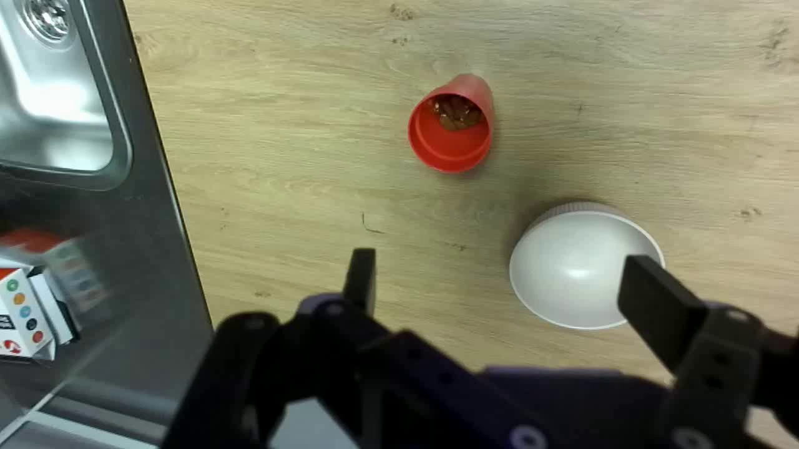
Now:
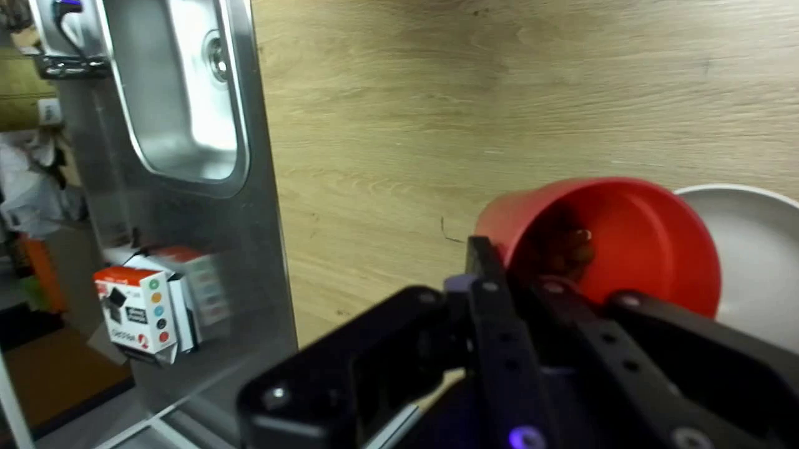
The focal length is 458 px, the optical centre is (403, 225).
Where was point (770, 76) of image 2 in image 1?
[619, 122]
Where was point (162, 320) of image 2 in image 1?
[32, 320]
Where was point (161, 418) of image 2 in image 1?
[40, 409]
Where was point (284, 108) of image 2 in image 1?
[176, 104]
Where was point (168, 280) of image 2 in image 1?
[29, 277]
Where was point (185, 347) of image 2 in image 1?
[63, 340]
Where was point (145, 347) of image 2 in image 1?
[16, 351]
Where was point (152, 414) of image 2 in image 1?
[28, 408]
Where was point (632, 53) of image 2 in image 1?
[527, 94]
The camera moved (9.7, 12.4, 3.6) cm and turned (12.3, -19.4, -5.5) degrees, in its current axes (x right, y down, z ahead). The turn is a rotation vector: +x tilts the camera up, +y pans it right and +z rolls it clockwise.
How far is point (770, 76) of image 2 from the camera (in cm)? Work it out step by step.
In image 1: (619, 122)
Lens distortion: small
Corrected for the turn = (619, 122) rotated by (-12.3, 19.4, 5.5) degrees = (853, 244)
Parallax in y = 244 - 76 = 168 px
Pixels from centre = 244 - 225 = 19 px
Depth = (focal length * move down - pixels from centre * move ahead) / parallax = (458 * 12.4 - 19 * 3.6) / 168 = (5679.2 - 68.4) / 168 = 5610.8 / 168 = 33.4 cm
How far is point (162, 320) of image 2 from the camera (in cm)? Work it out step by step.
In image 1: (32, 320)
Lens distortion: small
Corrected for the turn = (32, 320) rotated by (-12.3, 19.4, 5.5) degrees = (217, 376)
Parallax in y = 376 - 320 = 56 px
Pixels from centre = 376 - 225 = 151 px
Depth = (focal length * move down - pixels from centre * move ahead) / parallax = (458 * 12.4 - 151 * 3.6) / 56 = (5679.2 - 543.6) / 56 = 5135.6 / 56 = 91.7 cm
